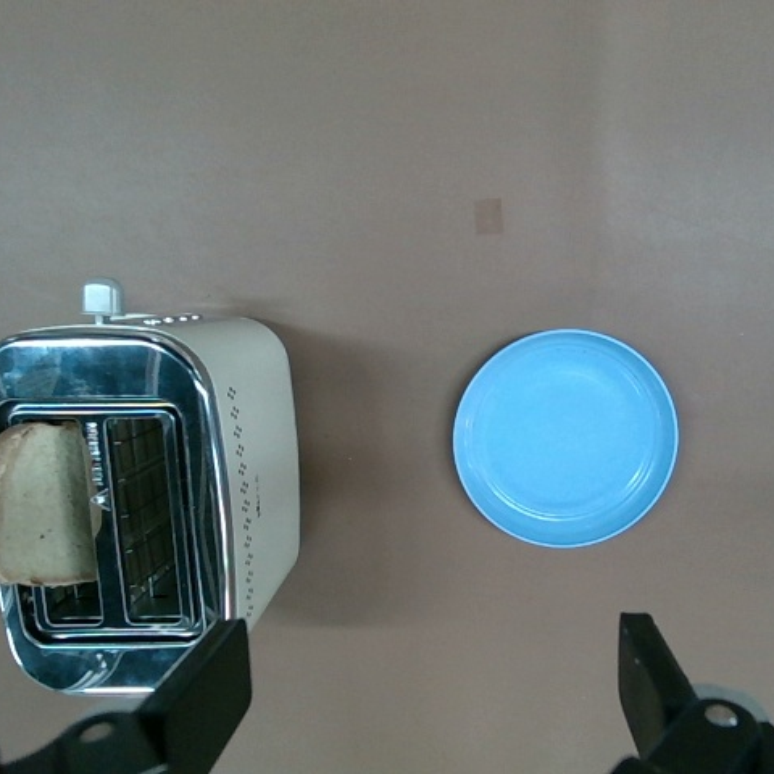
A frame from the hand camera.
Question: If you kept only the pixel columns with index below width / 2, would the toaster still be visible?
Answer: yes

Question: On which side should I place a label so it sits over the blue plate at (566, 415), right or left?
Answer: right

